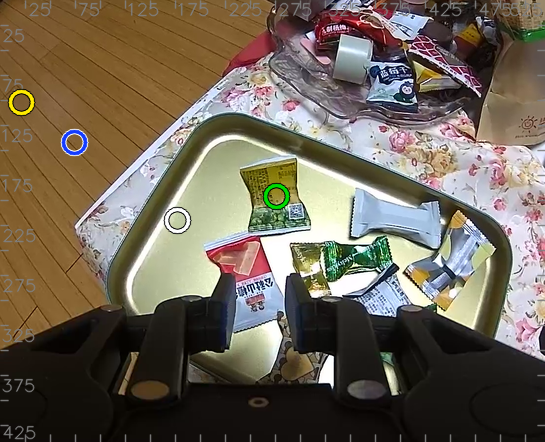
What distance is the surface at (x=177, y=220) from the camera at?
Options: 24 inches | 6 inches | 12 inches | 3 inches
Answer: 12 inches
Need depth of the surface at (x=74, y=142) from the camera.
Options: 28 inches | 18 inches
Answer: 28 inches
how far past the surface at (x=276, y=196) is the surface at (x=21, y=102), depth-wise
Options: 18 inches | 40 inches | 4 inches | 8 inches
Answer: 18 inches
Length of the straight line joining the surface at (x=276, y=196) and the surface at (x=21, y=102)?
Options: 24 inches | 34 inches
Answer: 34 inches
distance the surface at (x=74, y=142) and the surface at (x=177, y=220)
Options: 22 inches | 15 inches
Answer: 22 inches
